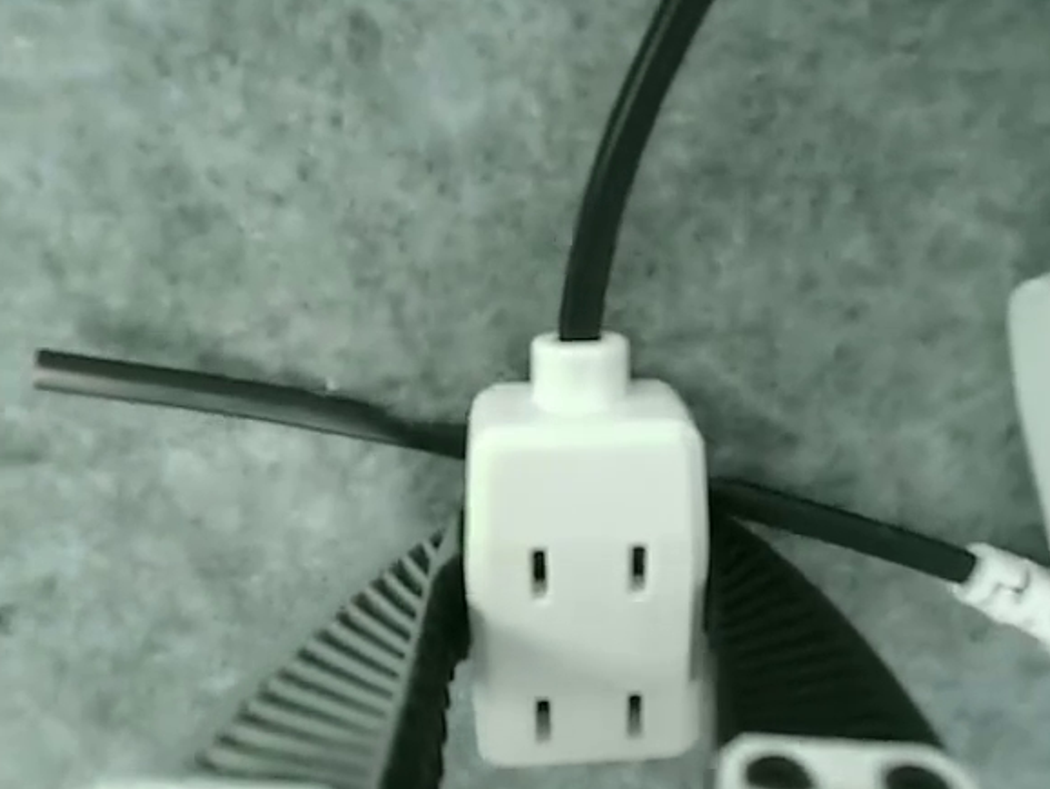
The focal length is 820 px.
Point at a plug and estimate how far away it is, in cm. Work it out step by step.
Pixel: (585, 549)
Edges: (586, 342), (586, 760)
Size in pixels = 760 - 342 = 418 px
Physical size ≈ 5.2 cm
Distance = focal length × physical size / size in pixels = 820 × 5.2 / 418 = 10.2 cm
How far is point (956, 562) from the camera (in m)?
0.121
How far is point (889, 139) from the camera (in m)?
0.102
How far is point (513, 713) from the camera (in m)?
0.100
